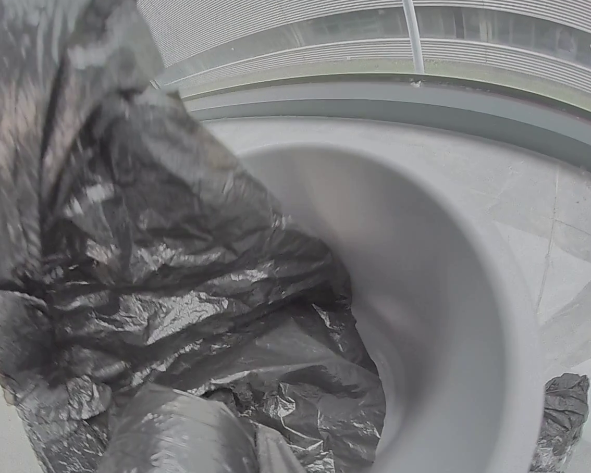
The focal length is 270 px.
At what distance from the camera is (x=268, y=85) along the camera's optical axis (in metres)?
0.653

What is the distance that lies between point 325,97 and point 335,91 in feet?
0.080

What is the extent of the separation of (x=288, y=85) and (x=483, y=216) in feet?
1.647

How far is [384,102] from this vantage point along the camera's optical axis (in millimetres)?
458

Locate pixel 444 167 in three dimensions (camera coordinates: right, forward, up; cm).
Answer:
(22.3, 38.6, 10.7)

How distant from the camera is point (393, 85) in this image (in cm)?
47.1

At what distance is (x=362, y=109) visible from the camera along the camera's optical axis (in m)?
0.495

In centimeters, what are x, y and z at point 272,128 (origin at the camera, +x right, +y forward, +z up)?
(-4.8, 60.8, 24.9)

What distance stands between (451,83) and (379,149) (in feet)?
0.595

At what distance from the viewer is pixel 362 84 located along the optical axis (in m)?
0.505

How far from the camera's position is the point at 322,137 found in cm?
52.2

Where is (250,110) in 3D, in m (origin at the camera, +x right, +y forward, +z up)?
(-0.105, 0.659, 0.323)

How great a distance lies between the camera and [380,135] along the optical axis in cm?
47.1

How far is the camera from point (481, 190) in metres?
0.344

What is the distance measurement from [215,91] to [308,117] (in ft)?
1.259

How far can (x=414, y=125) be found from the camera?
45.5 cm

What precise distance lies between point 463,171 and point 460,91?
15.4 cm
